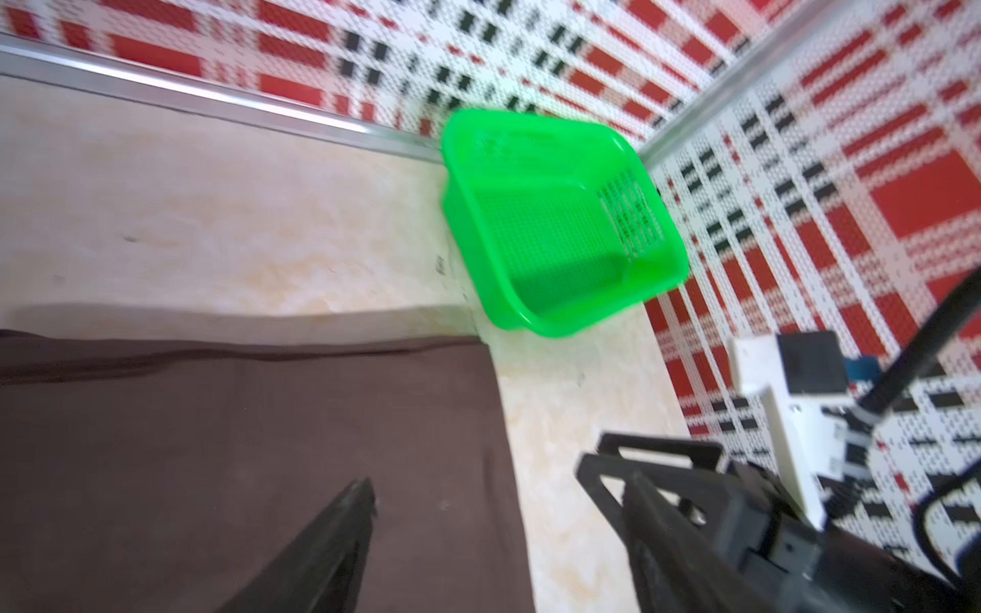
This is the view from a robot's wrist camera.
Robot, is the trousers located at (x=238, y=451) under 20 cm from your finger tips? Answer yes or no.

No

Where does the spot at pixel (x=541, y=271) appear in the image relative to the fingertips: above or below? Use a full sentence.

In the image, the spot at pixel (x=541, y=271) is above the fingertips.

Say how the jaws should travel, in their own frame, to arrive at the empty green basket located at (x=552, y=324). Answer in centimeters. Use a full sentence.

Move 5.8 cm to the right, 8.8 cm down and 24.0 cm forward.

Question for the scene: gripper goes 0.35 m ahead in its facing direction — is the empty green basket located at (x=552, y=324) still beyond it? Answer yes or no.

No

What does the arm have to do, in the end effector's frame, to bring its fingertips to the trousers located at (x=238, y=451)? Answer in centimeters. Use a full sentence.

Move the gripper 18.8 cm to the left, 11.7 cm down and 11.7 cm forward.

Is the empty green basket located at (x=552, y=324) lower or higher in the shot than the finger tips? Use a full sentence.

The empty green basket located at (x=552, y=324) is higher in the shot.

